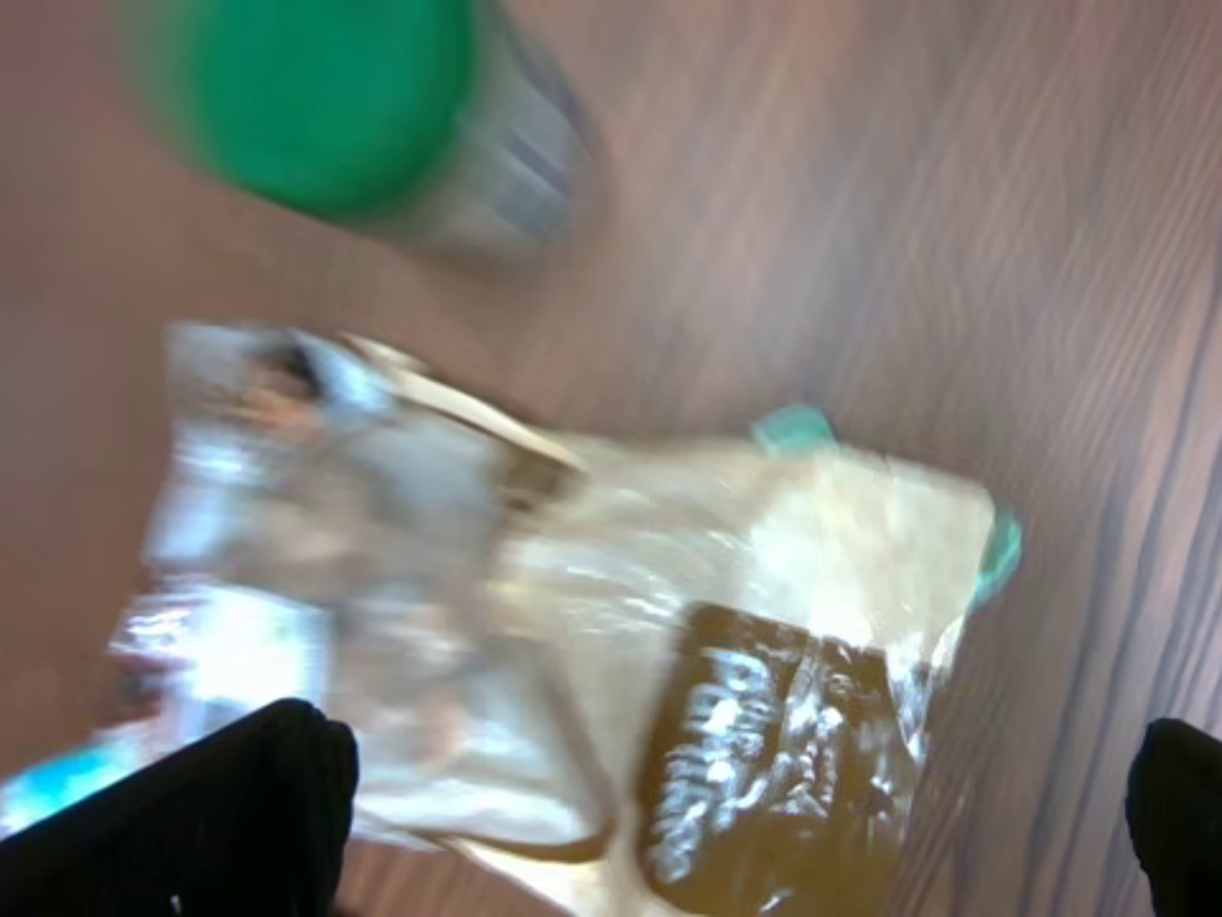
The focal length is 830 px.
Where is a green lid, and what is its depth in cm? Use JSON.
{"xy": [327, 85], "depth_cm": 16.1}
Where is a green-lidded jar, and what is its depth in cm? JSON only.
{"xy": [383, 113], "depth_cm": 15.9}
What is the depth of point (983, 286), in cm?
22.4
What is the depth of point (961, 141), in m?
0.223
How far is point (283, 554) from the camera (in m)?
0.230
